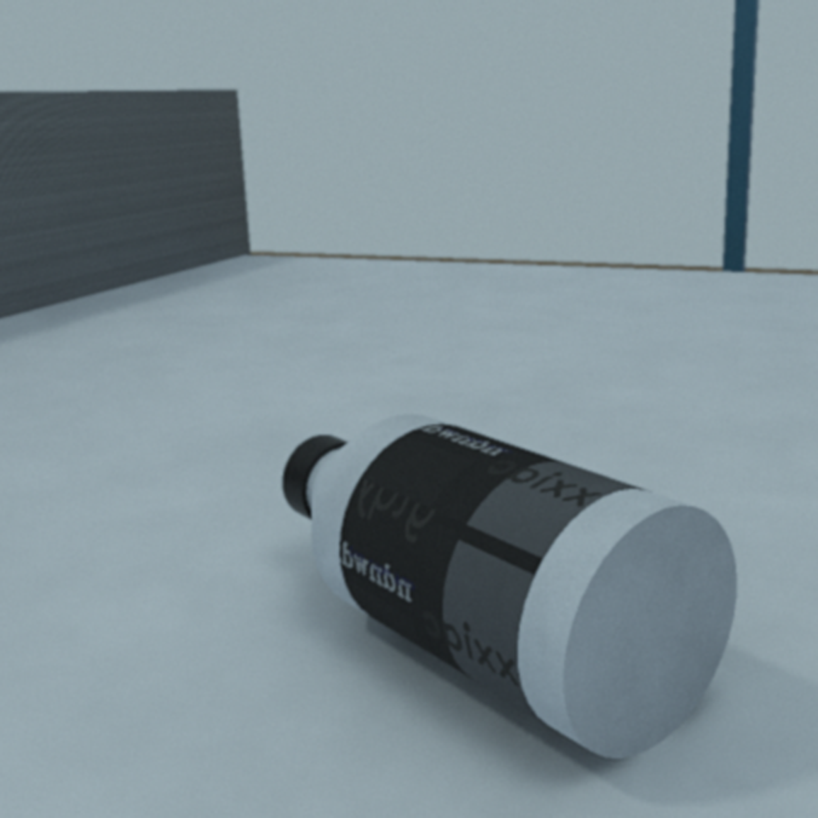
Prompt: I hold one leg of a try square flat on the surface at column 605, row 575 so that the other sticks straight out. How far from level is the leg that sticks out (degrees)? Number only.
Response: 1

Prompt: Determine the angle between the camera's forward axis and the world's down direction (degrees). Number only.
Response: 73

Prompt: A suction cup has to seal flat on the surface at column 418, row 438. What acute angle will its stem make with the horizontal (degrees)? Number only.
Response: 78

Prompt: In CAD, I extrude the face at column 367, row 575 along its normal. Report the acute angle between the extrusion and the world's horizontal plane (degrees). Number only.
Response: 3

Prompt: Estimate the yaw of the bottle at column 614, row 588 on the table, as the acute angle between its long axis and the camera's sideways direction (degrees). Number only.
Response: 53

